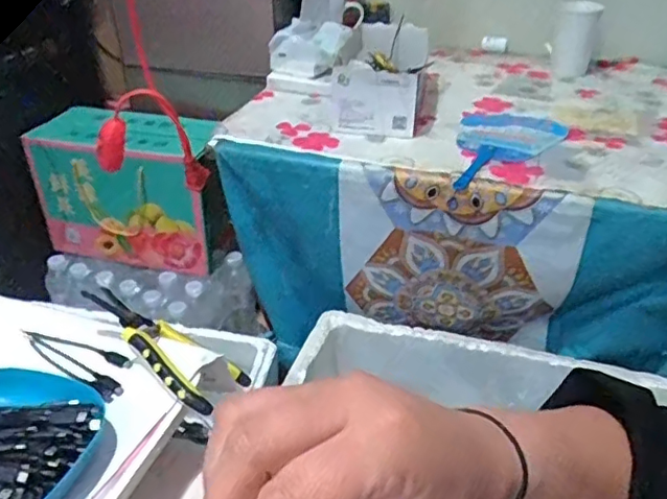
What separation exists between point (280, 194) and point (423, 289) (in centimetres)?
24.5

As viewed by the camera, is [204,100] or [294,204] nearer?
[294,204]

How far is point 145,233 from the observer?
105.2cm

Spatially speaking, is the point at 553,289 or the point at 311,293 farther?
the point at 311,293

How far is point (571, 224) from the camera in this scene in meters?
0.734

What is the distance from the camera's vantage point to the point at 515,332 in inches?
35.38

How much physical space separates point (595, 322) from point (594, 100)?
0.360 m

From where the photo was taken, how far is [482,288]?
84.0 cm

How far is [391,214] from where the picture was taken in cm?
80.8

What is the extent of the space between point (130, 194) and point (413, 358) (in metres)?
0.529

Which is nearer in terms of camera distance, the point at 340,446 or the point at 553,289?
the point at 340,446

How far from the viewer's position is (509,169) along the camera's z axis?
770mm

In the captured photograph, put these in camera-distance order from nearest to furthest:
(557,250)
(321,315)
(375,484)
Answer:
1. (375,484)
2. (557,250)
3. (321,315)

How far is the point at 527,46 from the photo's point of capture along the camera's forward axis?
43.79 inches

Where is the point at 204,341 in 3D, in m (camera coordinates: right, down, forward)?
(-0.198, 0.142, 0.938)

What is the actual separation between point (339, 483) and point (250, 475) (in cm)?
3.1

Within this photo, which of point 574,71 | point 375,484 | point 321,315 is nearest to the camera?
point 375,484

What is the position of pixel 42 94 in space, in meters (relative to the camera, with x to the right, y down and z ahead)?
(-0.514, -0.274, 1.077)

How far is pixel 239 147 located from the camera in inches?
32.34

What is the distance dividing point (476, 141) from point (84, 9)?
2.379 feet

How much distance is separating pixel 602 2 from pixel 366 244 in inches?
21.75

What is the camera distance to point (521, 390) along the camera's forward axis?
856 millimetres

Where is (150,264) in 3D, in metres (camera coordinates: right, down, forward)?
(-0.328, 0.027, 1.090)
